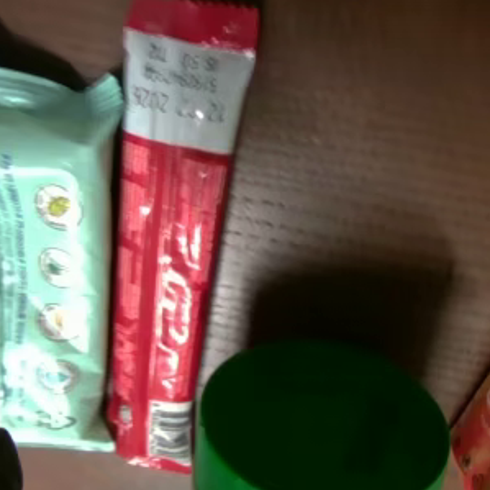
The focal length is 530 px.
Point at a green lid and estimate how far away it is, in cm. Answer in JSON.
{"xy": [322, 426], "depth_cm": 13.3}
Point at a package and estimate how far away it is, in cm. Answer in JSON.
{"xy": [190, 38], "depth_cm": 12.7}
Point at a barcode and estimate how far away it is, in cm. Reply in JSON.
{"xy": [169, 413], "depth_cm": 17.4}
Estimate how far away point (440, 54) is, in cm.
13.2
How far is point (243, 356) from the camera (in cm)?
15.6
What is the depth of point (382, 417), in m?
0.139
